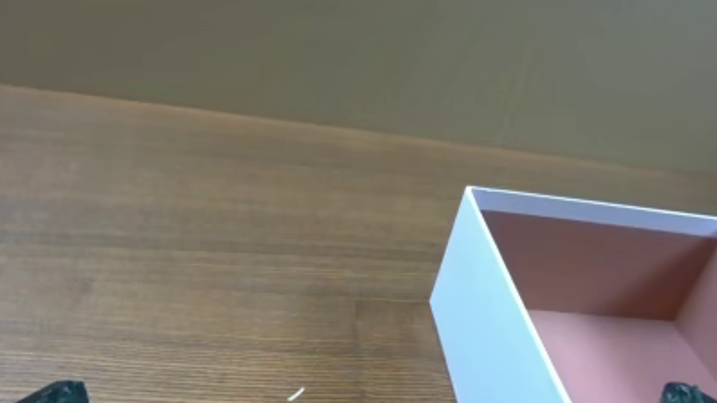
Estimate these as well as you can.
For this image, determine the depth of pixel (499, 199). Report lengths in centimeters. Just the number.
35.7
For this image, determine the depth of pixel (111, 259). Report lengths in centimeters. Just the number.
38.0
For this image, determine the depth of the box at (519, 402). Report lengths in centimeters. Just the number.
25.2
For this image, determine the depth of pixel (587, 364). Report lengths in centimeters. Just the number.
37.0
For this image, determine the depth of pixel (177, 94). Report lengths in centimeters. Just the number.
59.2
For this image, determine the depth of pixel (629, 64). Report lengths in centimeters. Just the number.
61.8
